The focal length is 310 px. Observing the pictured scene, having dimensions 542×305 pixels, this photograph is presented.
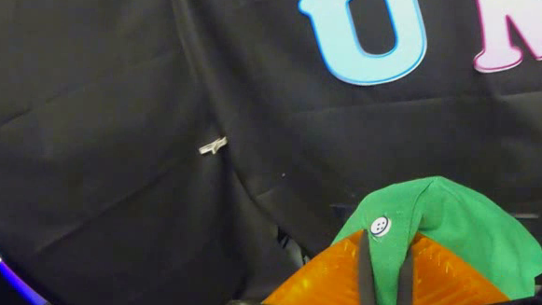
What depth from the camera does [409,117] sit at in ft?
2.385

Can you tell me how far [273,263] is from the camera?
54.32 inches

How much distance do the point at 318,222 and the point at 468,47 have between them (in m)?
0.911

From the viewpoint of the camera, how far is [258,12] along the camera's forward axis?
0.812 metres

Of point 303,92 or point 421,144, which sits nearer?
point 421,144

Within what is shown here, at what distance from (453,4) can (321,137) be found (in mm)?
575

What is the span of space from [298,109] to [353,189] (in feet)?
1.145

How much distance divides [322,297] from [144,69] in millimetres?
1004

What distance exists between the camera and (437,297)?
0.080 m

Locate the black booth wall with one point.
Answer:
(92,110)

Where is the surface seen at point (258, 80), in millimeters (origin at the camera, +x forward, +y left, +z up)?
(938, 45, 250)

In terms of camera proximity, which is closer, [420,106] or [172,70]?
[420,106]

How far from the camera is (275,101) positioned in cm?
94.4

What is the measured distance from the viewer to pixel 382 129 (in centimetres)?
79.2

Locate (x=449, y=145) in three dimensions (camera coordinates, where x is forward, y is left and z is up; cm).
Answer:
(70.7, -46.3, 0.9)

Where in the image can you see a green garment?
(471, 226)

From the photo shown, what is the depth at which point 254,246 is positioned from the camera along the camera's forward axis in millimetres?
1326

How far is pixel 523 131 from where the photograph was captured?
1.861 feet

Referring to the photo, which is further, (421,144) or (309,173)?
(309,173)
